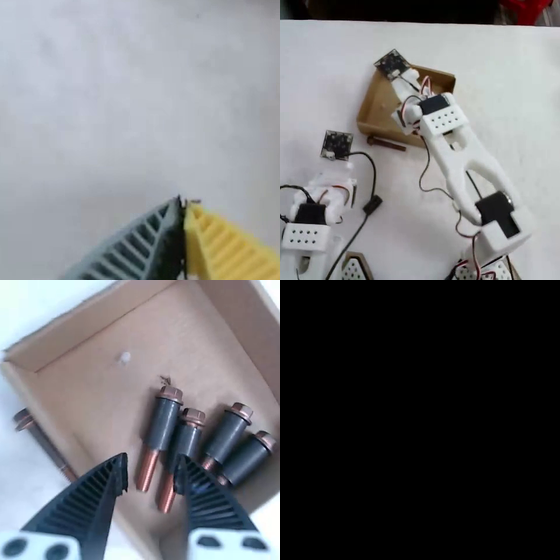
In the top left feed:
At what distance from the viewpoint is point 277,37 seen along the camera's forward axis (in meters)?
0.143

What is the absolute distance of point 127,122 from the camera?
150 millimetres

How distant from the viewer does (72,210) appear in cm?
15.2

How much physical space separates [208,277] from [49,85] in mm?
82

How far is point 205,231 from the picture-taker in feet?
0.393

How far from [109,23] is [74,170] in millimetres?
49

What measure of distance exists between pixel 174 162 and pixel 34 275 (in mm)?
57

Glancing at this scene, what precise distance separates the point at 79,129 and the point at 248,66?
0.190 ft

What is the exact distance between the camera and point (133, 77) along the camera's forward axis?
15.0 centimetres

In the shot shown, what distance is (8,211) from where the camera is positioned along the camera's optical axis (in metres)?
0.155

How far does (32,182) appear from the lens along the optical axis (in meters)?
0.154

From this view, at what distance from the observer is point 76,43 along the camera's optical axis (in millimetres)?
153

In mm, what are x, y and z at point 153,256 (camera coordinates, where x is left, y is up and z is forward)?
(-3, -27, 107)

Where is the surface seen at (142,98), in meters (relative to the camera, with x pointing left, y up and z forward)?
(-0.001, 0.013, 0.149)

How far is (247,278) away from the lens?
0.331ft

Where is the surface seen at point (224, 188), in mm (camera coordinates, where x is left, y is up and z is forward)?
(-27, -16, 146)
